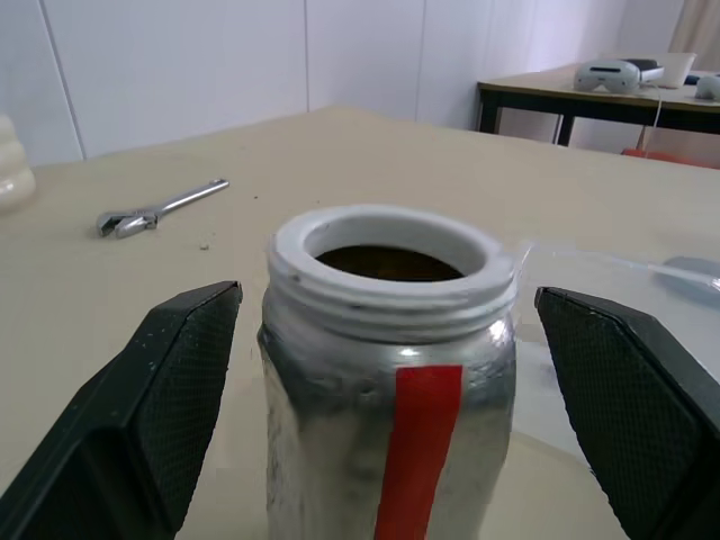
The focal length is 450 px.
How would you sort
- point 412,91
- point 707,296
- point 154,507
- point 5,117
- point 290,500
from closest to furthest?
1. point 154,507
2. point 290,500
3. point 707,296
4. point 5,117
5. point 412,91

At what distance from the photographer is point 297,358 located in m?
0.073

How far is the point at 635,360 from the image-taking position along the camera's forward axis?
2.66 inches

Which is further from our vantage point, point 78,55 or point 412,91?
point 412,91

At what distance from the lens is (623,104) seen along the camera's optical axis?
0.918m

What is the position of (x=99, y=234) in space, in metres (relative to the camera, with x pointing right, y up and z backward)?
(-0.191, 0.027, -0.323)

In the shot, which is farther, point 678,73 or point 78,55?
point 678,73

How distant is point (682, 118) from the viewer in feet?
2.885

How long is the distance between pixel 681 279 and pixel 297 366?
298 millimetres

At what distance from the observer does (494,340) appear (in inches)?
3.16

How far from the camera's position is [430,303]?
6.9 cm

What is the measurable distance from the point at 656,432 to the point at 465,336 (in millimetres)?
30

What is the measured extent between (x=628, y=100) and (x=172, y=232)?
0.969 metres

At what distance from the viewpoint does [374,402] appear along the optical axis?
0.066 meters

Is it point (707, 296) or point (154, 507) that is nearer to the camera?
point (154, 507)

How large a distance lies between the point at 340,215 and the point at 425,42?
0.912 m

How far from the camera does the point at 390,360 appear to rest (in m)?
0.067

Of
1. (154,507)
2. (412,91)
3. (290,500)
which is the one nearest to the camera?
(154,507)

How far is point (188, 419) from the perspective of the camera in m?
0.070

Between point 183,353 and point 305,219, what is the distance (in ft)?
0.118

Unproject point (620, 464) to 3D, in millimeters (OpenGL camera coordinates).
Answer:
(42, -31, -70)

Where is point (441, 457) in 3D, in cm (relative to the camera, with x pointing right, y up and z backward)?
(1.4, -3.2, -7.6)

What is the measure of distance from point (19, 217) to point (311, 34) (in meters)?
0.515
